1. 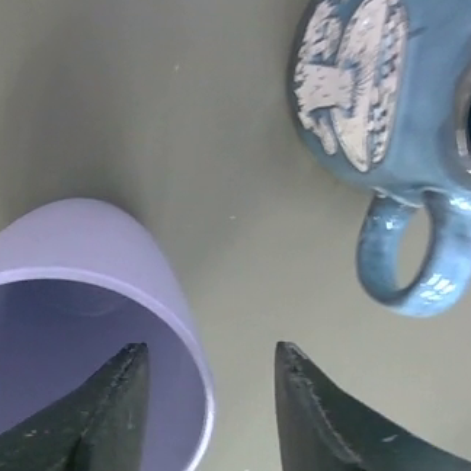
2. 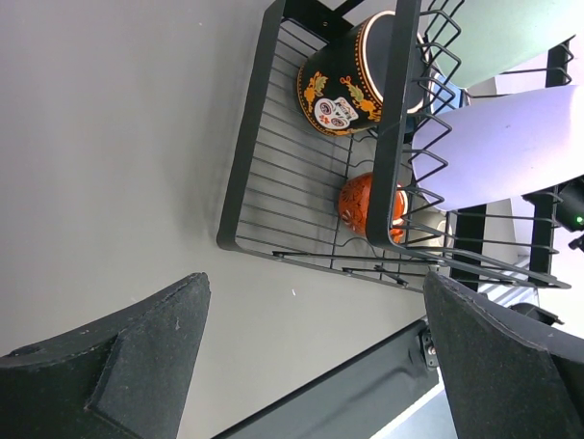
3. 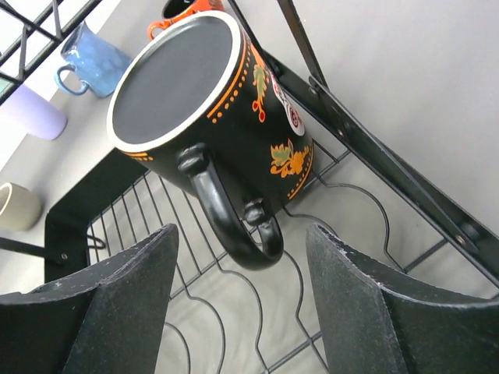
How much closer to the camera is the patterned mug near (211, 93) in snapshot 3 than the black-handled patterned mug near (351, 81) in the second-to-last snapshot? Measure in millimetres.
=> 212 mm
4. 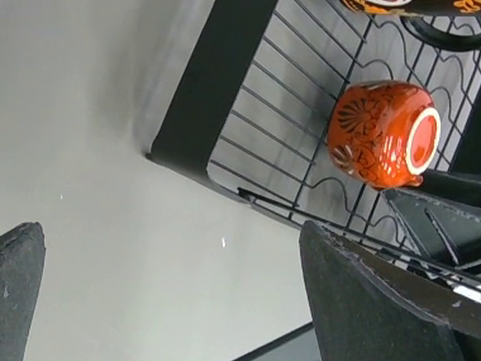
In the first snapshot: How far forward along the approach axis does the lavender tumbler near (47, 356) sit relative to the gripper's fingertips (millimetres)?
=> 31 mm
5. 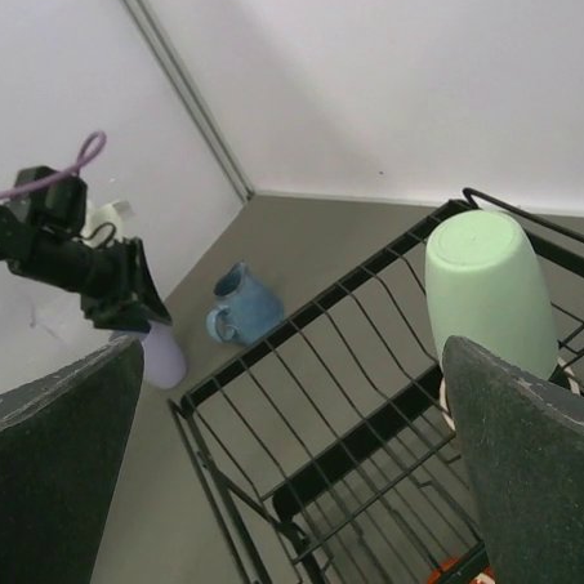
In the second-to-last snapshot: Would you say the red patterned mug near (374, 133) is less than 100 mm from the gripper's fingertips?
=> no
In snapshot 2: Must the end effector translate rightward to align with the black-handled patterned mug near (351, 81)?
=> yes
